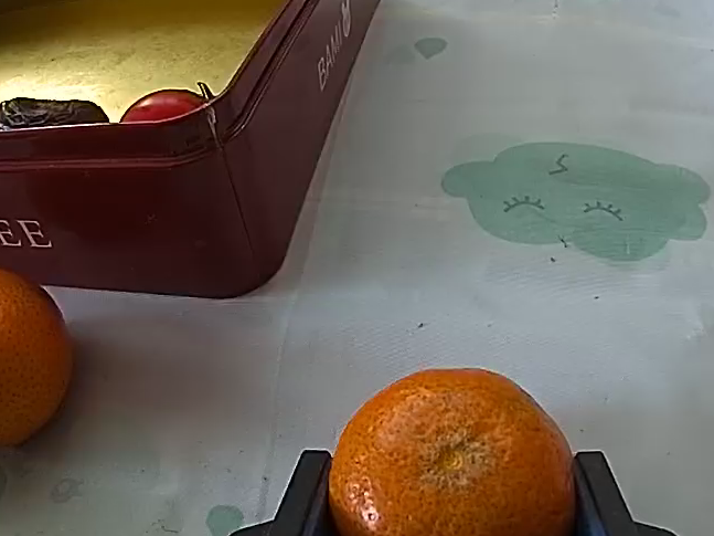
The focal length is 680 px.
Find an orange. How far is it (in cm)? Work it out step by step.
Location: (450, 469)
Opposite edges: (329, 491), (573, 491)
Span in pixels = 573 - 329 = 244 px
Actual span ≈ 3.8 cm
Depth = focal length * actual span / span in pixels = 680 * 3.8 / 244 = 10.6 cm
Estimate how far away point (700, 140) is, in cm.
19.8
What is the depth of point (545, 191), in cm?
18.1
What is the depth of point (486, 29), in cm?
24.0
